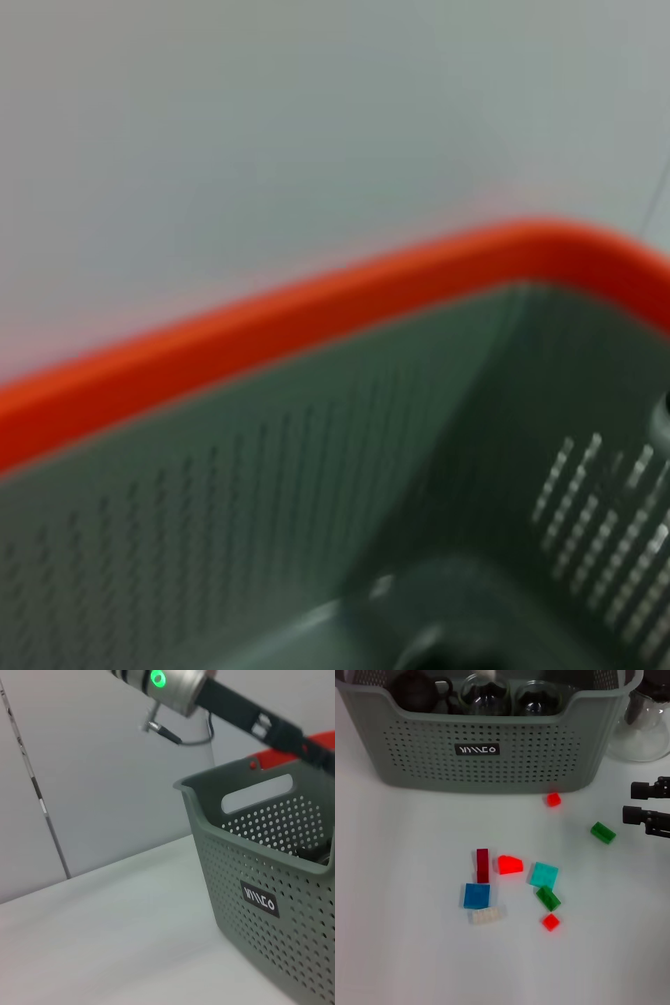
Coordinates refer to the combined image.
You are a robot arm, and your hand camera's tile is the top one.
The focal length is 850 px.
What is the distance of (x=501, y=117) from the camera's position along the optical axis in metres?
0.30

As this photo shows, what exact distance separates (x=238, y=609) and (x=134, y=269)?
186mm

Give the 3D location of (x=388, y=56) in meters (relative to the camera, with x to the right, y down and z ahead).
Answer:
(0.016, -0.082, 0.252)

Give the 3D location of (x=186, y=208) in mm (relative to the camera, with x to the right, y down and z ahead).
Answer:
(-42, -36, 241)

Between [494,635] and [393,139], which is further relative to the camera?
[494,635]

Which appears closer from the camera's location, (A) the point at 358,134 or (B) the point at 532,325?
(A) the point at 358,134

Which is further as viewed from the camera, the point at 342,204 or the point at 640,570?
the point at 640,570

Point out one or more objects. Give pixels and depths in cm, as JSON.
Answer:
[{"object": "bin", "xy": [486, 459], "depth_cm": 39.6}]

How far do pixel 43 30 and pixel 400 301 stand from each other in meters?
0.16

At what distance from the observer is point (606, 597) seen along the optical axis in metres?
0.39

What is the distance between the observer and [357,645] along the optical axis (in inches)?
15.70

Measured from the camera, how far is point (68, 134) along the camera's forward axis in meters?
0.21

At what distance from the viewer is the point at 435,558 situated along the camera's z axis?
44.1 cm

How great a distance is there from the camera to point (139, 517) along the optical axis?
0.29 m

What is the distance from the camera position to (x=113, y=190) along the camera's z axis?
0.731 feet

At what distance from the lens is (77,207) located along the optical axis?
220 millimetres

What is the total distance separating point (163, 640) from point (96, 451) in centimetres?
12.5

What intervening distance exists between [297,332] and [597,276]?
128 mm
